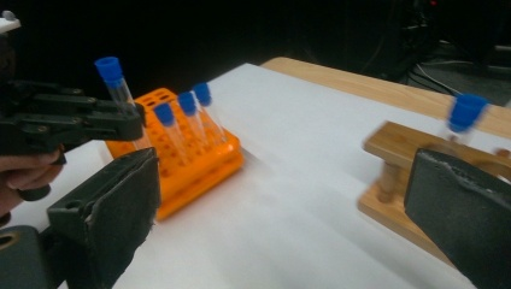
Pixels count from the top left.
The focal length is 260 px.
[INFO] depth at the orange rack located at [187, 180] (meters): 0.27
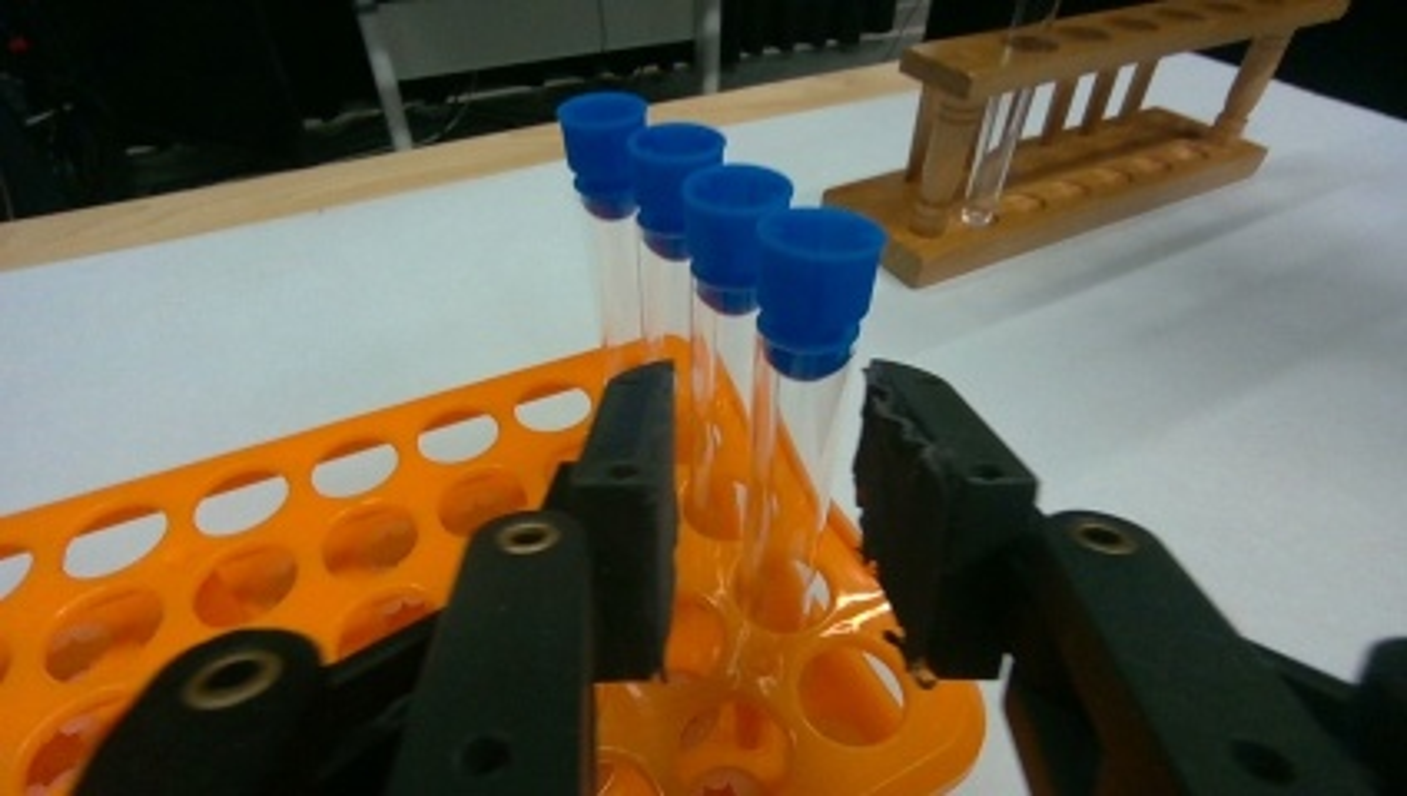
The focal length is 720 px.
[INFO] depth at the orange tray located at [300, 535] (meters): 0.14
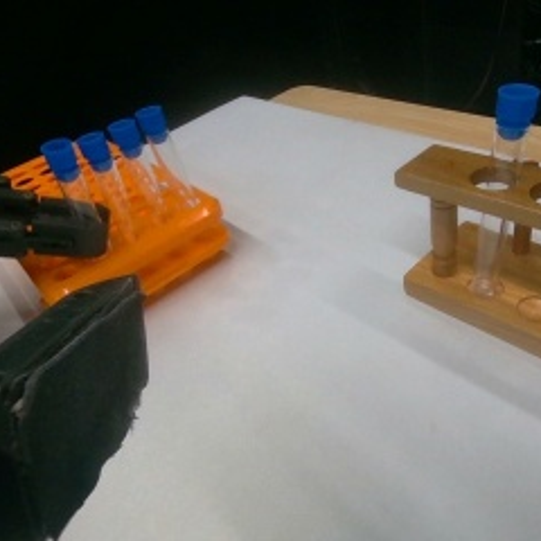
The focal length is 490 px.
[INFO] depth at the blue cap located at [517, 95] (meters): 0.20
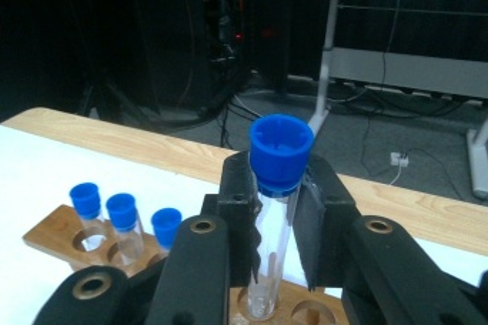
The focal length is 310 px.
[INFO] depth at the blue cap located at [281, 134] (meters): 0.07
